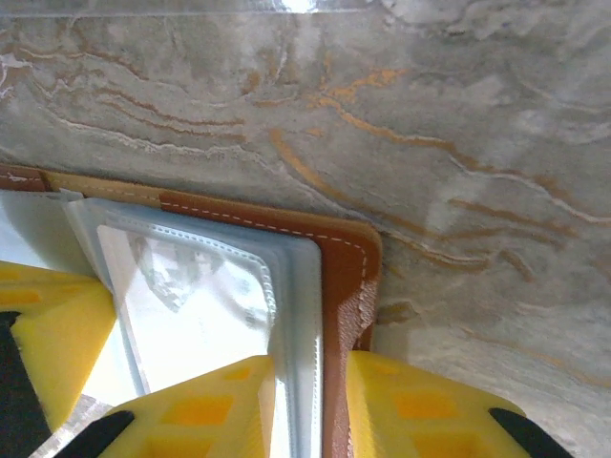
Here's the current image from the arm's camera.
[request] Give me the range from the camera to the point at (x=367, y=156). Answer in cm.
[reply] approximately 7.5 cm
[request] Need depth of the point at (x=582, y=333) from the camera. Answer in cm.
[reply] approximately 7.4 cm
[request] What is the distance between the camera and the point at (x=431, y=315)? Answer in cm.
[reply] approximately 8.6 cm
